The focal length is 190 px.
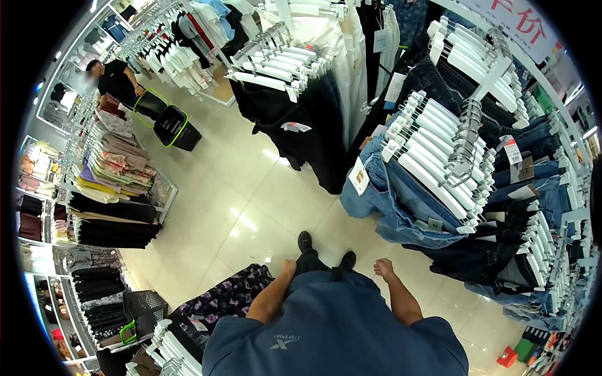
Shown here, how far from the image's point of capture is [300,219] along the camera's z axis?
159.4 cm

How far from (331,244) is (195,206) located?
146.8cm

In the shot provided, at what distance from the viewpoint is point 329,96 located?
1.720 ft

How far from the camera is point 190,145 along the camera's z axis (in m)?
1.924

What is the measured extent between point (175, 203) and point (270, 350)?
7.456 feet

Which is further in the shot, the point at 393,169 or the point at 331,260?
the point at 331,260

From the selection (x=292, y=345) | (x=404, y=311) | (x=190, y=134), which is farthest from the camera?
(x=190, y=134)

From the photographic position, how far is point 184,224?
70.92 inches

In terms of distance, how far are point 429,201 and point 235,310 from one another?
33.75 inches

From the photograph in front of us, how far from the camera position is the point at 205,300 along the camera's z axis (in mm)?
624

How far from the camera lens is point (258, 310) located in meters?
0.397

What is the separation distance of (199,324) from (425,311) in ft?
6.069

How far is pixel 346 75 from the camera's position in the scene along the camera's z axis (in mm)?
520

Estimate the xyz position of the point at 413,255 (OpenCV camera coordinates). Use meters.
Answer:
(0.830, 0.434, 1.362)

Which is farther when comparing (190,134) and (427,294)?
(190,134)

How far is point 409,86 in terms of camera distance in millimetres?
392

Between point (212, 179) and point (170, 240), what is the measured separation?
0.893 metres

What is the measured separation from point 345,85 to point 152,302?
2.549m

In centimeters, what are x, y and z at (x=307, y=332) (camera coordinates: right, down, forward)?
(-0.5, 20.2, 24.8)

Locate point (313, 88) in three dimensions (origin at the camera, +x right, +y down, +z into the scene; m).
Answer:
(0.008, -0.311, 0.460)

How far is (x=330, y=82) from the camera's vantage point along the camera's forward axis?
495 millimetres

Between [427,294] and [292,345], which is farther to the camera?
[427,294]

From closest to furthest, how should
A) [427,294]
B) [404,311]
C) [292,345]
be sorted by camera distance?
1. [292,345]
2. [404,311]
3. [427,294]
